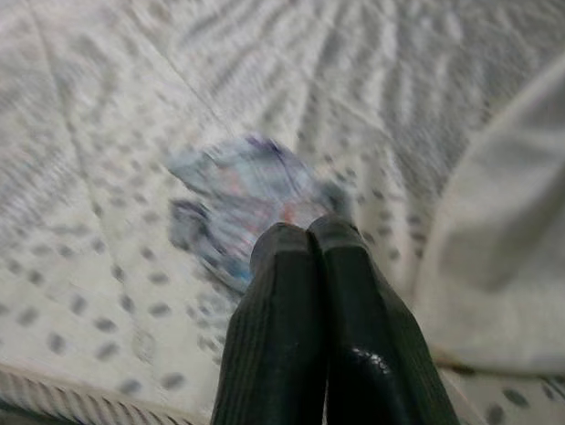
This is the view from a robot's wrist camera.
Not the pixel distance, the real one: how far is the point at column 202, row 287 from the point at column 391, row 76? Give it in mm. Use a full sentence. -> The point at column 202, row 287 and the point at column 391, row 76 are 265 millimeters apart.
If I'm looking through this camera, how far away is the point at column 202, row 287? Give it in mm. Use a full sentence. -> Looking through the camera, the point at column 202, row 287 is about 176 millimeters away.
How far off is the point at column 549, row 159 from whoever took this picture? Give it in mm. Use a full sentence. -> From the lens, the point at column 549, row 159 is about 141 millimeters away.
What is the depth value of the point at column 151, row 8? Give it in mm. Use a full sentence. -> The distance from the camera to the point at column 151, row 8 is 443 millimeters.
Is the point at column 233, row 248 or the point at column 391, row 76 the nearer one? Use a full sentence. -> Of the point at column 233, row 248 and the point at column 391, row 76, the shallower in depth is the point at column 233, row 248.
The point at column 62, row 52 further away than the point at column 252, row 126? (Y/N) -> Y
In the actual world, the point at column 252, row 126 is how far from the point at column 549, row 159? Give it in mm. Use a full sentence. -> A string stretched from the point at column 252, row 126 to the point at column 549, row 159 would measure 184 millimeters.
